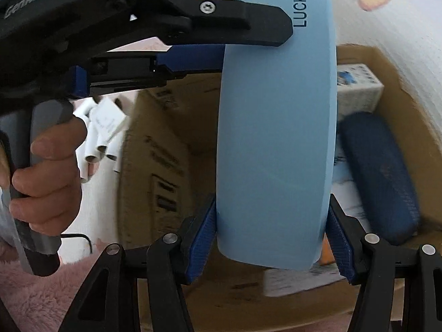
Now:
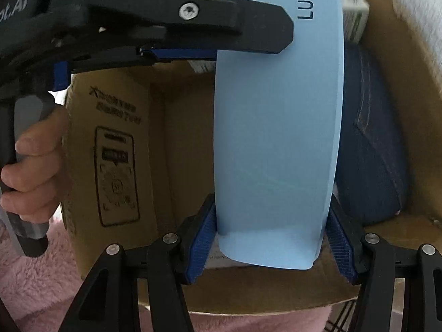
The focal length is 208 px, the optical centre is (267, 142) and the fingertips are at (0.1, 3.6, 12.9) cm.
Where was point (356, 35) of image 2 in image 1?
[372, 106]
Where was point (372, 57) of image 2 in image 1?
[383, 121]
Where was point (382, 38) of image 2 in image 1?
[391, 105]
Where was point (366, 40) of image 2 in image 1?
[379, 109]
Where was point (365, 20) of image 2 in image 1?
[380, 95]
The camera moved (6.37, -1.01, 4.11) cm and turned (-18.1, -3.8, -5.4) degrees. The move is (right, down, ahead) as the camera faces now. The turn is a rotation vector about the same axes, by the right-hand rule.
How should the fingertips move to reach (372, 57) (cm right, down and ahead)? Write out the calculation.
In image 1: (383, 121)
Lens distortion: too large to triangulate
Estimated depth ~ 14.7 cm
Right of the camera ~ 8.7 cm
Down from the camera ~ -7.0 cm
From the fingertips = (right, down, depth) - fingertips = (8.7, -7.0, 14.7) - (0.1, 3.6, 12.9) = (8.6, -10.6, 1.8) cm
Is that point where the fingertips would close? no
